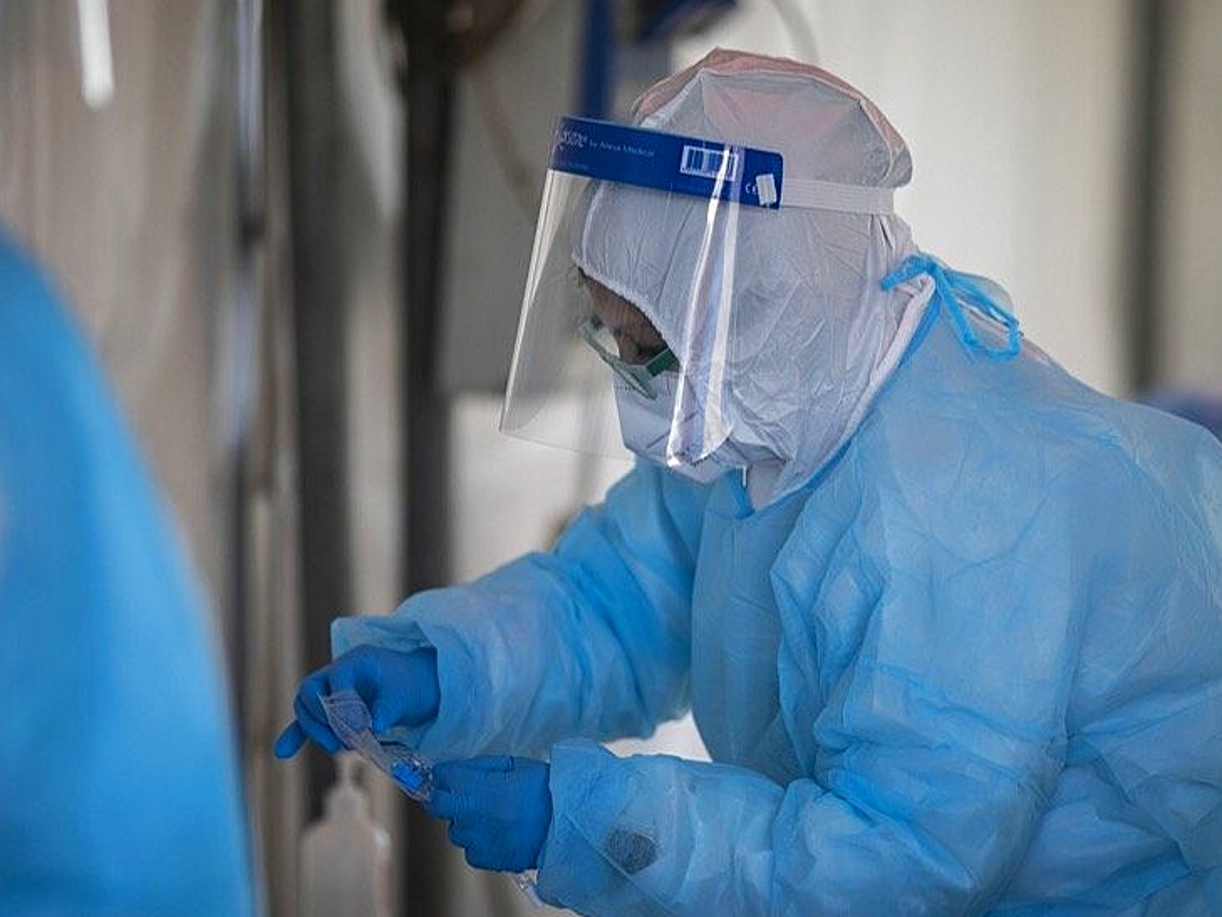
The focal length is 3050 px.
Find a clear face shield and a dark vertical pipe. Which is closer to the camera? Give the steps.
Clear face shield: pixel (644, 289), depth ~ 231.8 cm
Dark vertical pipe: pixel (421, 331), depth ~ 357.5 cm
Compare the depths: 231.8 < 357.5
Answer: clear face shield
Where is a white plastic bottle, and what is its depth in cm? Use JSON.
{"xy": [342, 879], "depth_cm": 283.1}
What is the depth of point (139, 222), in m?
2.910
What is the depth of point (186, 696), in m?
1.878
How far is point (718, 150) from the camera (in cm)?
227.5
